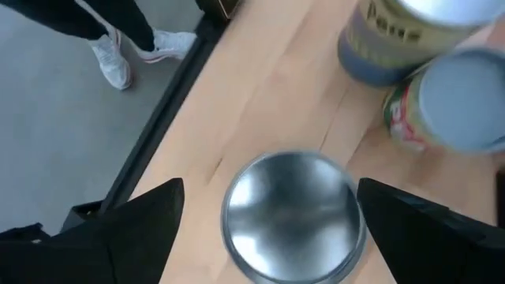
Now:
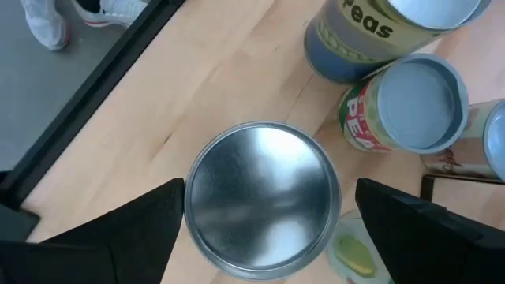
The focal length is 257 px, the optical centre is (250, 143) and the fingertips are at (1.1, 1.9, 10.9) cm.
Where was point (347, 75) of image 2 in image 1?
[387, 77]
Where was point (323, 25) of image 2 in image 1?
[352, 37]
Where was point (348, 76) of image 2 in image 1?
[388, 78]
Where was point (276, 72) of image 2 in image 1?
[314, 86]
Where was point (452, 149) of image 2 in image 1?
out of view
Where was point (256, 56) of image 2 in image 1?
[292, 73]
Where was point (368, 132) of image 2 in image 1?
[417, 136]
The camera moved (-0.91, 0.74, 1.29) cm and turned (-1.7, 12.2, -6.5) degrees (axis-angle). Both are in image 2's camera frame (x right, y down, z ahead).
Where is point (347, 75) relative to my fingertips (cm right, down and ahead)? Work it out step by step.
Same point in image 1: (387, 77)
Lens distortion: small
Corrected for the turn = (387, 77) rotated by (1.7, -12.2, 6.5) degrees = (330, 87)
Parallax in x = 330 − 347 = -17 px
Pixels from centre = 330 − 250 = 80 px
Depth = (focal length × move right − pixels from centre × move ahead) ÷ parallax = (257 × (-0.91) − 80 × 1.29) ÷ (-17) = (-233.87 − 103.2) ÷ (-17) = -337.07 ÷ (-17) = 19.8 cm
Right of the camera = (x − centre x) × depth ÷ focal length = (347 − 250) × 19.8 ÷ 257 = 7.5 cm
Down from the camera = (y − centre y) × depth ÷ focal length = (75 − 143) × 19.8 ÷ 257 = -5.2 cm
From the fingertips = (right, down, depth) − fingertips = (7.5, -5.2, 19.8) − (1.1, 1.9, 10.9) = (6.4, -7.1, 8.9) cm
Between the fingers? no
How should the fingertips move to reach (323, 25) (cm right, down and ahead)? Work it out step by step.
Same point in image 1: (352, 37)
Lens distortion: small
Corrected for the turn = (352, 37) rotated by (1.7, -12.2, 6.5) degrees = (305, 44)
Parallax in y = 44 − 25 = 19 px
Pixels from centre = 44 − 143 = -99 px
Depth = (focal length × move down − pixels from centre × move ahead) ÷ parallax = (257 × 0.74 − (-99) × 1.29) ÷ 19 = (190.18 − (-127.71)) ÷ 19 = 317.89 ÷ 19 = 16.7 cm
Right of the camera = (x − centre x) × depth ÷ focal length = (323 − 250) × 16.7 ÷ 257 = 4.7 cm
Down from the camera = (y − centre y) × depth ÷ focal length = (25 − 143) × 16.7 ÷ 257 = -7.7 cm
From the fingertips = (right, down, depth) − fingertips = (4.7, -7.7, 16.7) − (1.1, 1.9, 10.9) = (3.6, -9.6, 5.8) cm
Between the fingers? no
